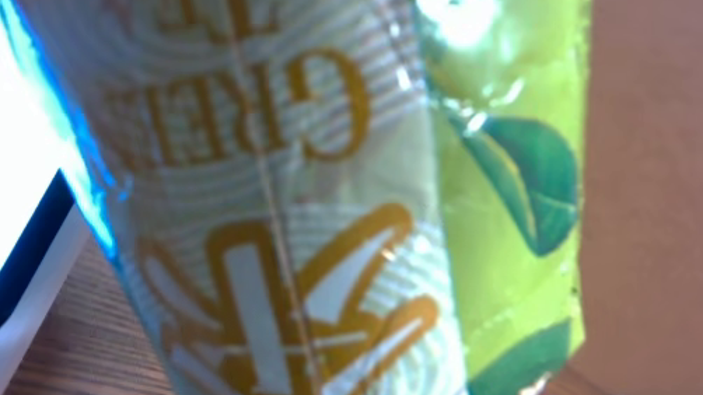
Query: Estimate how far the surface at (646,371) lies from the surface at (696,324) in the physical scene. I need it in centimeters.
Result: I get 17.4 cm.
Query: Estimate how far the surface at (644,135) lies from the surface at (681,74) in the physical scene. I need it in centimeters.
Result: I get 3.7 cm.
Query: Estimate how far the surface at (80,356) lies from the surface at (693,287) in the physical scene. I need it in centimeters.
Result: I get 37.7 cm.
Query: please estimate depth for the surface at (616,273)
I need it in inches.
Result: Roughly 12.9 in.
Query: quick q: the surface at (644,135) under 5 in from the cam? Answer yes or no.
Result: no
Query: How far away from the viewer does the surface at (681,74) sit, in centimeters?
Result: 16.9 cm from the camera.
